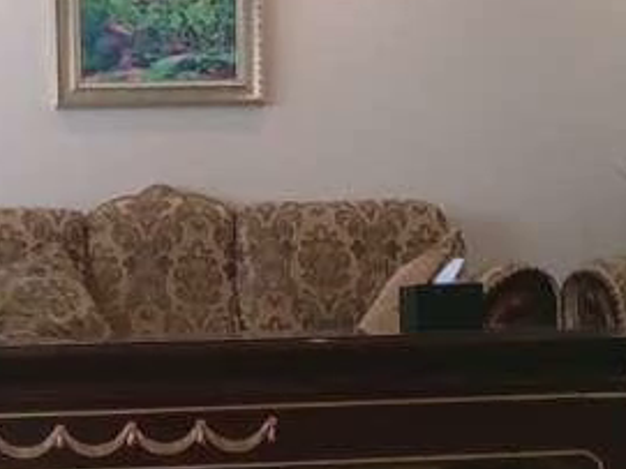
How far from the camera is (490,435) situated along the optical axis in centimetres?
143.7

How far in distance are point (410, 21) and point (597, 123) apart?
830 millimetres

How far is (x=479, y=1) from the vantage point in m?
3.72

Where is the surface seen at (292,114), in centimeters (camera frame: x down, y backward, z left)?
(-45.3, -355.3, 8.8)

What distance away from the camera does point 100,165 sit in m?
3.41

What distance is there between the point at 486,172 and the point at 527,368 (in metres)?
2.27

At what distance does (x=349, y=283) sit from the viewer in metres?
3.16

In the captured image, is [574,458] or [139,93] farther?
[139,93]

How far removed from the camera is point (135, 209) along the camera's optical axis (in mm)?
3188

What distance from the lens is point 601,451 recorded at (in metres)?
1.47

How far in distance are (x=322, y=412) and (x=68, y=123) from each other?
2326mm

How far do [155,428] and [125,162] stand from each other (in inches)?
86.78

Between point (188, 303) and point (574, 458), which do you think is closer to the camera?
point (574, 458)

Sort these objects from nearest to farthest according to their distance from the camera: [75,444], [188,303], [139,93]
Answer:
[75,444], [188,303], [139,93]

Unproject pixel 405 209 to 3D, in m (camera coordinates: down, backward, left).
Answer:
(-0.083, -3.296, -0.317)

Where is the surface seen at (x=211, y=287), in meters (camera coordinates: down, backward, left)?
(0.185, -3.124, 0.354)

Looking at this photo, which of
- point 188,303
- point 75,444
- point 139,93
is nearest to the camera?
point 75,444

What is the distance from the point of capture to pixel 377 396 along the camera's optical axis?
140.8 cm

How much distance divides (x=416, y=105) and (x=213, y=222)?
96.8 centimetres

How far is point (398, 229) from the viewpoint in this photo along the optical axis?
325.0 centimetres

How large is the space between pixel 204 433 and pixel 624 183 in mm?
2787

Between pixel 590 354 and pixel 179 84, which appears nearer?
pixel 590 354

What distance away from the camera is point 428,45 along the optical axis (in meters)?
3.67
